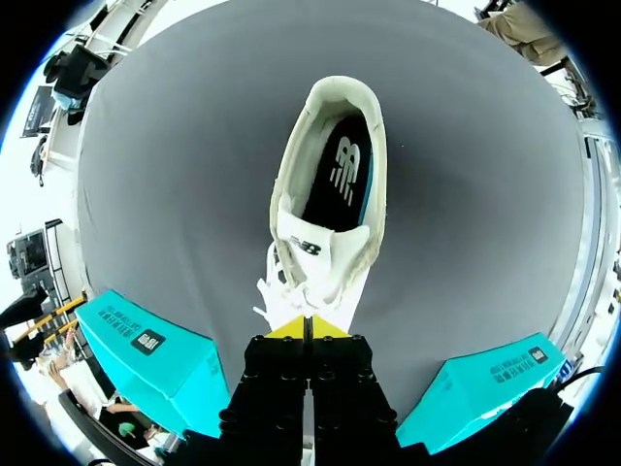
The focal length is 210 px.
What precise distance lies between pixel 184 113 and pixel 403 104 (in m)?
0.302

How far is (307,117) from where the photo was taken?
134mm

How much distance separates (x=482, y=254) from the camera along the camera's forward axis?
0.686ft

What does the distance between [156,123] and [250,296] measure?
0.323 m

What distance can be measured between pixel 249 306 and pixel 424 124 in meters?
0.328

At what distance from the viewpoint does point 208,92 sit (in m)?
0.213

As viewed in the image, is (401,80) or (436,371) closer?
(401,80)

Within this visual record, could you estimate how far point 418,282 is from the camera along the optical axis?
0.229 meters

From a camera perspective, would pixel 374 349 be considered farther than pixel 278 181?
Yes

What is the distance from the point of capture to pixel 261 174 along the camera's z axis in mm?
228

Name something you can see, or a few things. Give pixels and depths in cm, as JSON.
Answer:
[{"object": "tongue", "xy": [313, 249], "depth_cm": 12.2}, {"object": "shoe", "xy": [329, 204], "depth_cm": 18.5}]

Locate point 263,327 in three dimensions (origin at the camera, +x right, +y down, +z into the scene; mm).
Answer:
(-65, 129, 270)

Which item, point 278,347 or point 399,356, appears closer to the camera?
point 278,347

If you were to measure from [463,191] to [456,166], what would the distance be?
0.033 meters

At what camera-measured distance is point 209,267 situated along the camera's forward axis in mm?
262

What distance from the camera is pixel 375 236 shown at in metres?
0.127

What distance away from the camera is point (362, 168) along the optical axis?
0.526ft

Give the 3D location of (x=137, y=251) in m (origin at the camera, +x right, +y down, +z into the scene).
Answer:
(-0.321, 0.027, 0.283)
